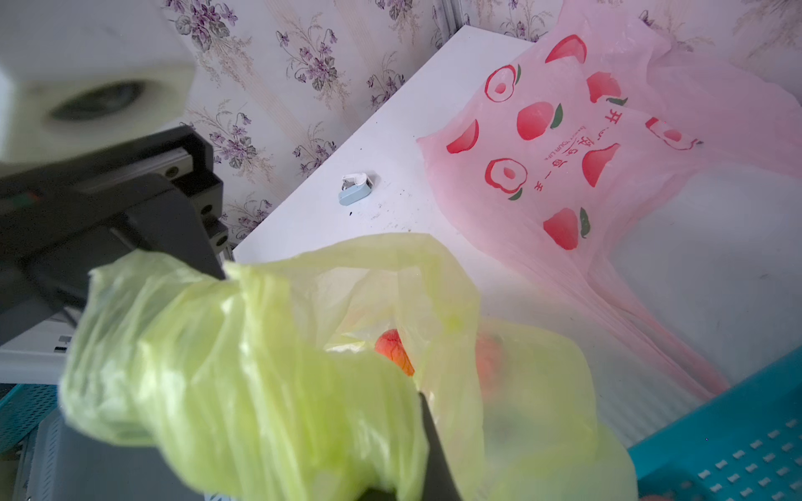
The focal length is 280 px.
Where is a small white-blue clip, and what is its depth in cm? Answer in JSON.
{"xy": [354, 188], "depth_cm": 51.3}
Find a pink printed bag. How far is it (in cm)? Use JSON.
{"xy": [608, 173], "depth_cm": 36.2}
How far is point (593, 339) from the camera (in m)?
0.30
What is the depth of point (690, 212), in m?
0.31
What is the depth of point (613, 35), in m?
0.39
